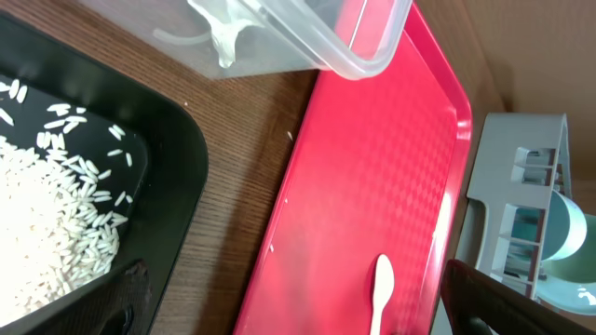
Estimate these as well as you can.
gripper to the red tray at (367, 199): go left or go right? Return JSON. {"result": "right"}
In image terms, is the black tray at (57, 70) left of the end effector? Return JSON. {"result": true}
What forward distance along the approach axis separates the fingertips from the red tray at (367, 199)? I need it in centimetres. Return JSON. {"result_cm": 16.3}
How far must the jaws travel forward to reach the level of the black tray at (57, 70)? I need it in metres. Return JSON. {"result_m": 0.036}
